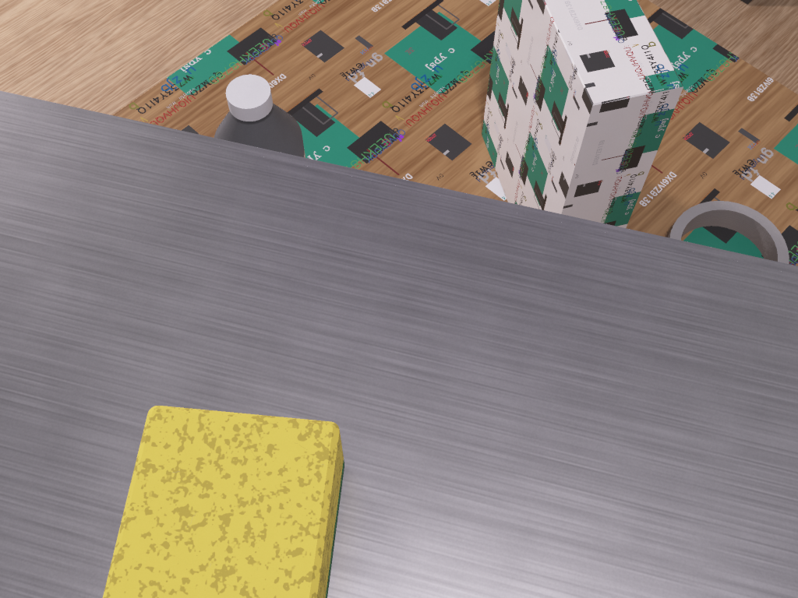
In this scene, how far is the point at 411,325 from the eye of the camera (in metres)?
0.346

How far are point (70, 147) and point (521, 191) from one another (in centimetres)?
41.6

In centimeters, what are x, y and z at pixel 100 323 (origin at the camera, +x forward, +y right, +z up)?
(34.6, -11.2, -0.9)

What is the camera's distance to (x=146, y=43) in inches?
73.93

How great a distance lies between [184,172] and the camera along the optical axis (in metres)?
0.380

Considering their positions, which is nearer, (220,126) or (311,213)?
(311,213)

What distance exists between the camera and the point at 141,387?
0.333m

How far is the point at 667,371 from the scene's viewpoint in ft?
1.107

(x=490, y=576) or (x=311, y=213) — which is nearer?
(x=490, y=576)

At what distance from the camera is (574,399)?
1.089 feet

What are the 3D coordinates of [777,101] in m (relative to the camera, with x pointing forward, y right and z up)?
(0.829, 0.342, 0.179)

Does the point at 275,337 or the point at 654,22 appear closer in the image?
the point at 275,337

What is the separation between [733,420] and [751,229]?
463 millimetres

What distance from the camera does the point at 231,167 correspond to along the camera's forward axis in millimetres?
381

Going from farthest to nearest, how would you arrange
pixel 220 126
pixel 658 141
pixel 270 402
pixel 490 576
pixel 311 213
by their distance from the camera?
pixel 220 126 > pixel 658 141 > pixel 311 213 > pixel 270 402 > pixel 490 576

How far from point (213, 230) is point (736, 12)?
1842 mm

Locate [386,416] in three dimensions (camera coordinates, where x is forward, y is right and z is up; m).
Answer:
(0.329, -0.005, -0.042)

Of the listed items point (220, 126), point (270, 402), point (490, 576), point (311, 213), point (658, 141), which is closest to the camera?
point (490, 576)

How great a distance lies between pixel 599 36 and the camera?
0.569 m

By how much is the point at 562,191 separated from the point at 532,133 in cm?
6.0

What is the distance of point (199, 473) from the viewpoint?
0.280m

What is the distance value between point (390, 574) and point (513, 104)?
46.9cm

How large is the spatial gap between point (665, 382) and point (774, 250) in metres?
0.449
